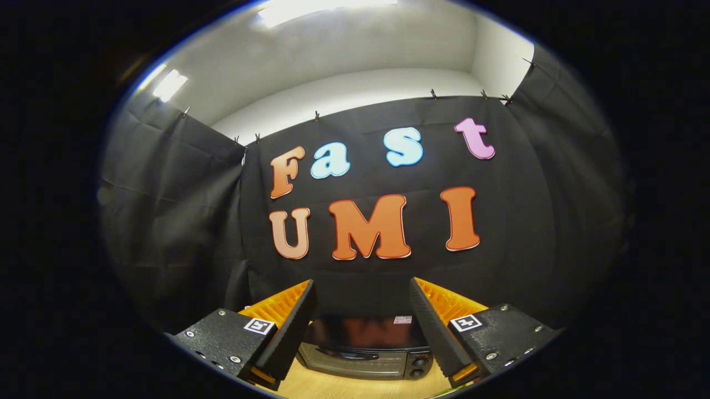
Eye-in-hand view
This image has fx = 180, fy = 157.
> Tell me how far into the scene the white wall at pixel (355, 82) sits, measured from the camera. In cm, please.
164.2 cm
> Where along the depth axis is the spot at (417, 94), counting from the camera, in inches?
38.5 in
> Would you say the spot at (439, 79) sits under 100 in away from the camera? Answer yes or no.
yes
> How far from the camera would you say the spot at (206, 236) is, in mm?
724 mm
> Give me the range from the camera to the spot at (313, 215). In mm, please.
857 mm
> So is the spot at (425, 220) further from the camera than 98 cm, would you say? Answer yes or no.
no
